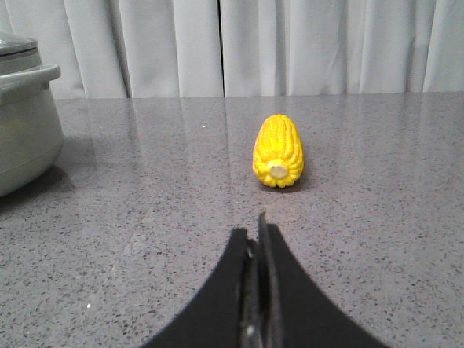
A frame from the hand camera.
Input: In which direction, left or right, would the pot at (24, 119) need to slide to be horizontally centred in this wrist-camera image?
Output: Right
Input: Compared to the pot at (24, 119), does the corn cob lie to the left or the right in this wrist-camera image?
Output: Right
